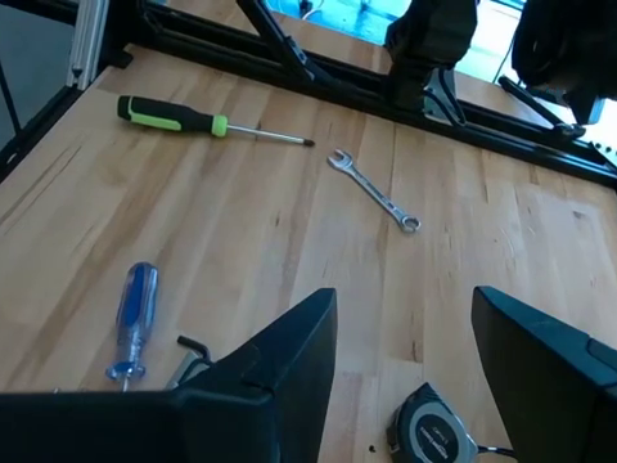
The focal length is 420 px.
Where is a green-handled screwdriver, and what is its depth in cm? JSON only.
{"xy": [162, 115], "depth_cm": 43.9}
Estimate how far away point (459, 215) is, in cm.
51.1
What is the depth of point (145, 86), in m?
0.488
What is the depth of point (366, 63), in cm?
65.0
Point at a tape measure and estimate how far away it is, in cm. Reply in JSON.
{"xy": [428, 437], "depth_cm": 31.3}
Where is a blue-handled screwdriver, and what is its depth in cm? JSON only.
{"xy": [136, 308], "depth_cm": 32.0}
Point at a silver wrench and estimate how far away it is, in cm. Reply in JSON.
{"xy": [339, 161], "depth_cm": 50.2}
